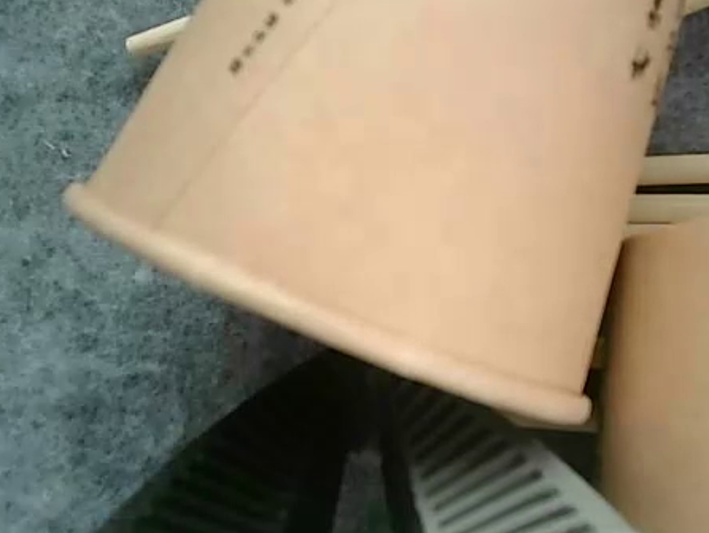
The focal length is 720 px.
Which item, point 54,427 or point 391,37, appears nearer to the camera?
point 391,37

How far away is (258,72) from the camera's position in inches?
2.86

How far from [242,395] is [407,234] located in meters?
0.08

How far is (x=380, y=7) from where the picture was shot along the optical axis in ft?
0.23

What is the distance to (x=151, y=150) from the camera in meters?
0.08

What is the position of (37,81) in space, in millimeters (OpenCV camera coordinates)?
(-67, -39, 154)

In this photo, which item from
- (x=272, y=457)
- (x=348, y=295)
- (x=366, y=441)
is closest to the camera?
(x=348, y=295)

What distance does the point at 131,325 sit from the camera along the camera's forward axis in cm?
14.6

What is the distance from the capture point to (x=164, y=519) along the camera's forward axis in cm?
8.4

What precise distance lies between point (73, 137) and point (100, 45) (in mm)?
20

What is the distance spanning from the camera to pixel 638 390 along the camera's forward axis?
90 mm

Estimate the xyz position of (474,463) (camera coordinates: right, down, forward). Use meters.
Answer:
(0.015, 0.025, 0.091)

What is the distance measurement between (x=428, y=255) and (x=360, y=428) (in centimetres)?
7.3

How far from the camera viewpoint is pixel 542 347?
7.7 cm

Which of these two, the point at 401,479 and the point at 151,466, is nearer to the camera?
the point at 401,479

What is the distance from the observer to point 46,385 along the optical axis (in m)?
0.15

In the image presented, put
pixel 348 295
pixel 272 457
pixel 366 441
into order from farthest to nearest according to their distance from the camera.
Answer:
pixel 366 441, pixel 272 457, pixel 348 295

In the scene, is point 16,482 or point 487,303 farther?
point 16,482

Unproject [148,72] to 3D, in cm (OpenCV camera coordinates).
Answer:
(-4.3, -4.0, 15.0)

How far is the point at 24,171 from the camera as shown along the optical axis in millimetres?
153

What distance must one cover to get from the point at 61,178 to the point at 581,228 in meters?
0.11

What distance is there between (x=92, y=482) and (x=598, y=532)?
103 mm

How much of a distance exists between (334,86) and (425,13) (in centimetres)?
1.2
